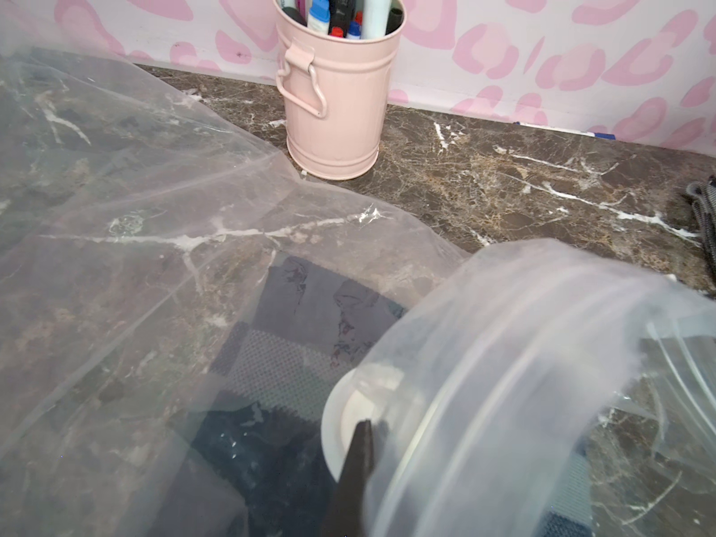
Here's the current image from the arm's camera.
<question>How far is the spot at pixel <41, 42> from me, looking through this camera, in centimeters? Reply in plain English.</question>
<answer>The distance between the lens and the spot at pixel <41, 42> is 32.5 centimeters.</answer>
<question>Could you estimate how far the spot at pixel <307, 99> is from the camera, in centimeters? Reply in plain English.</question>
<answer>In camera coordinates, the spot at pixel <307, 99> has a depth of 22.4 centimeters.</answer>
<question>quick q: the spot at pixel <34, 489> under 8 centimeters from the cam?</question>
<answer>No.</answer>
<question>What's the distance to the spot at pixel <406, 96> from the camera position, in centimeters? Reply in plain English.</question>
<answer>Looking through the camera, the spot at pixel <406, 96> is about 36.1 centimeters away.</answer>
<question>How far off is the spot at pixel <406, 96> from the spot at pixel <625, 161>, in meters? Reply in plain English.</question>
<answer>Straight-line distance, the spot at pixel <625, 161> to the spot at pixel <406, 96>: 0.285 meters.</answer>
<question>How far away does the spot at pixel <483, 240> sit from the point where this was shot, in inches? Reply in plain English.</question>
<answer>The z-distance from the camera to the spot at pixel <483, 240> is 10.7 inches.</answer>
